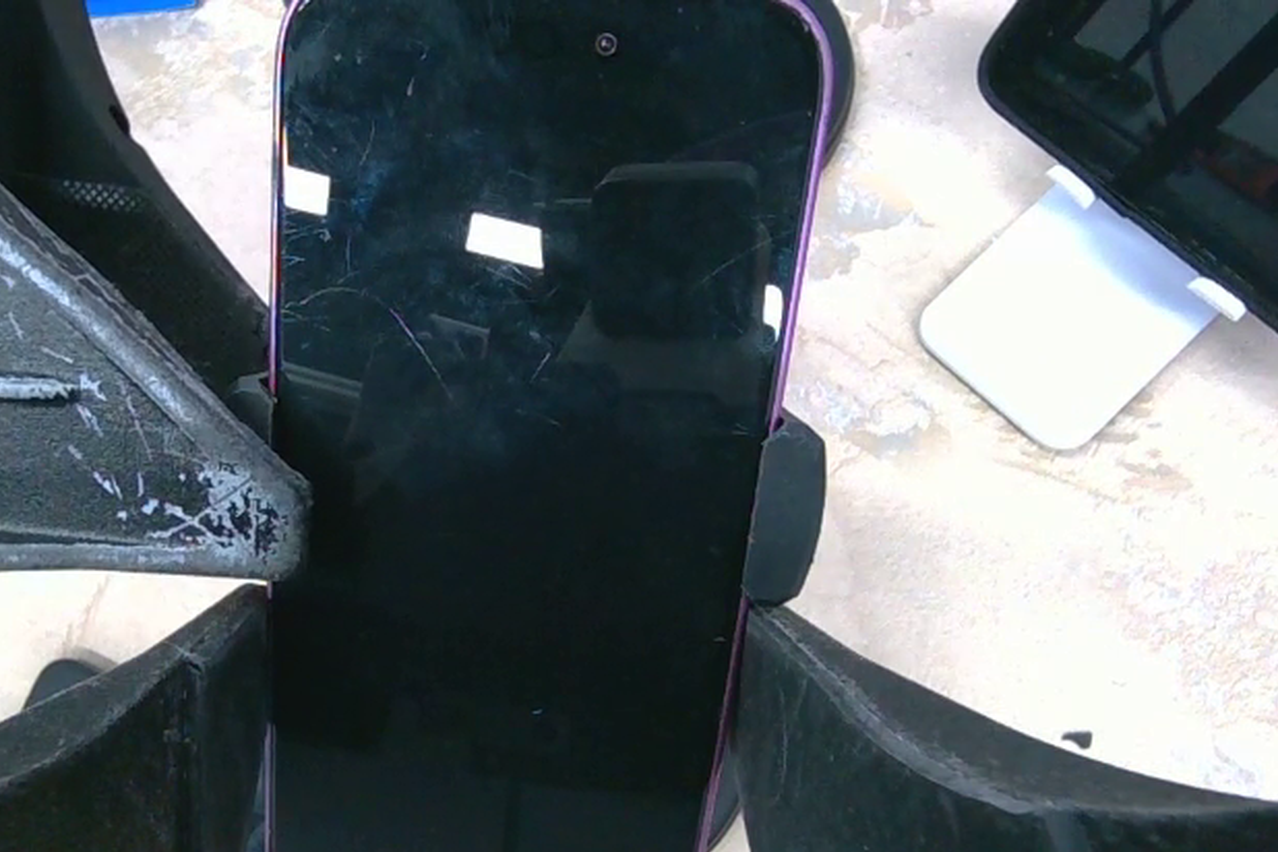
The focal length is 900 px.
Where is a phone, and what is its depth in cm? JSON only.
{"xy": [544, 185], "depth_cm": 11.5}
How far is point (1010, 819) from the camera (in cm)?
6.2
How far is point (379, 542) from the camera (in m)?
0.13
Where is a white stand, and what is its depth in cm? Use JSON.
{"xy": [1074, 309], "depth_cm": 29.3}
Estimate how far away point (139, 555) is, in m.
0.11
